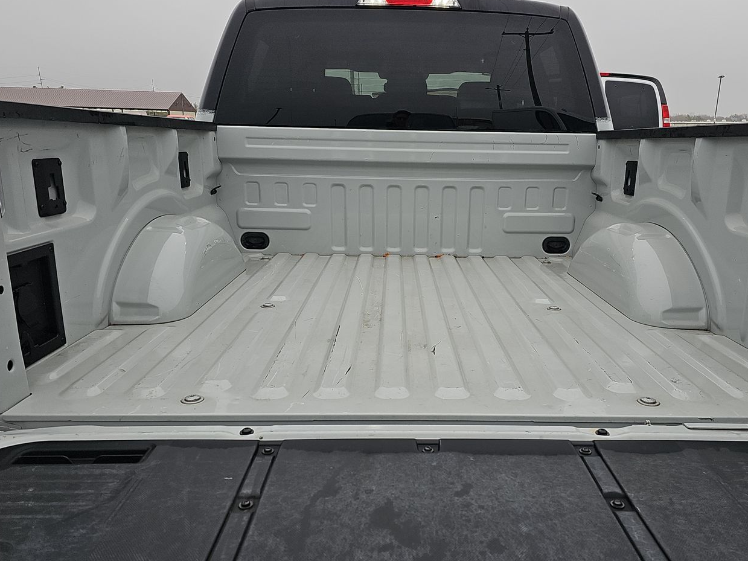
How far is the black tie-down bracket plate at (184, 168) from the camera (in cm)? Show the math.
Endpoints: (182, 151), (186, 188)
Physical size ~ 13.4 cm
Apparent size = sqrt((186 - 182)**2 + (188 - 151)**2) = 37 px
Focal length ~ 640 px
Depth = focal length * physical size / apparent size = 640 * 13.4 / 37 = 231.8 cm
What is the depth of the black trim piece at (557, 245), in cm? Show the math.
Endpoints: (541, 245), (570, 245)
Physical size ~ 12.5 cm
Apparent size = 570 - 541 = 29 px
Depth = focal length * physical size / apparent size = 640 * 12.5 / 29 = 275.9 cm
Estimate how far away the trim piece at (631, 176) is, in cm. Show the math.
Endpoints: (632, 160), (628, 196)
Physical size ~ 13.2 cm
Apparent size = sqrt((632 - 628)**2 + (196 - 160)**2) = 36 px
Depth = focal length * physical size / apparent size = 640 * 13.2 / 36 = 234.7 cm
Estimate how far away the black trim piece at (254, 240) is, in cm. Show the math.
Endpoints: (240, 240), (269, 240)
Physical size ~ 12.8 cm
Apparent size = 269 - 240 = 29 px
Depth = focal length * physical size / apparent size = 640 * 12.8 / 29 = 282.5 cm
